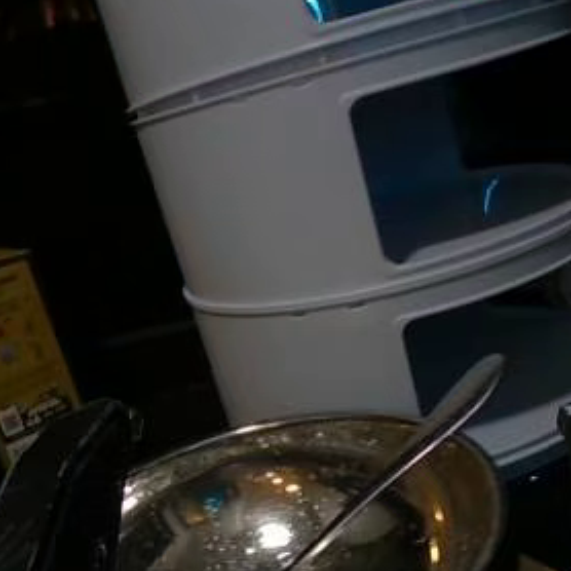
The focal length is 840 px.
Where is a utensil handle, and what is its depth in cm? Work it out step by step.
Location: (471, 393)
Edges: (300, 564), (504, 360)
Span in the image = √((504 − 300)² + (564 − 360)²) = 288 px
Physical span ≈ 9.8 cm
Depth = focal length × physical span / span in the image = 840 × 9.8 / 288 = 28.6 cm
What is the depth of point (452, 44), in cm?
35.7
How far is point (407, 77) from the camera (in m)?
0.35
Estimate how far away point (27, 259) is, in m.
0.56
